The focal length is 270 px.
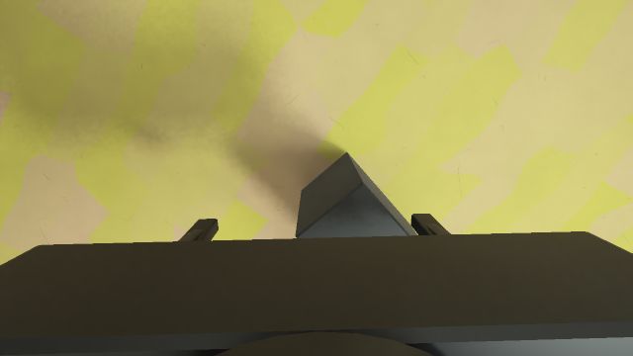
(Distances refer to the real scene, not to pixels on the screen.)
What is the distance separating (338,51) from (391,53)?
3.7 centimetres

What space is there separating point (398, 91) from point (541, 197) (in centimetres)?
15.5

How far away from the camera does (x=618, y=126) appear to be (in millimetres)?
208

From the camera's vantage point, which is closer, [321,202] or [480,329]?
[480,329]

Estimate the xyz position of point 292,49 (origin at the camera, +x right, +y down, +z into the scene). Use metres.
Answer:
(-0.017, -0.091, 0.191)

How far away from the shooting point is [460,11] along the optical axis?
184 millimetres

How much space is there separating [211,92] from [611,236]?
362mm

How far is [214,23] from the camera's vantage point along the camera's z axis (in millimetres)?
185

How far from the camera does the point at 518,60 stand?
0.635ft

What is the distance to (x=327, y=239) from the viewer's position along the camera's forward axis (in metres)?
0.08

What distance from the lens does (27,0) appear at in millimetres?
180

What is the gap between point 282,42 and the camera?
18.9cm

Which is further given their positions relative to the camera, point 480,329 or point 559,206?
point 559,206

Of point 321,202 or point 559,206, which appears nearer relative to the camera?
point 321,202

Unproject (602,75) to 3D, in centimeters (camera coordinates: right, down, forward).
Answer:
(21.0, -7.5, 19.7)

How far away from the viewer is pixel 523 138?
21.1 centimetres

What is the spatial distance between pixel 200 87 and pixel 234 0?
64mm
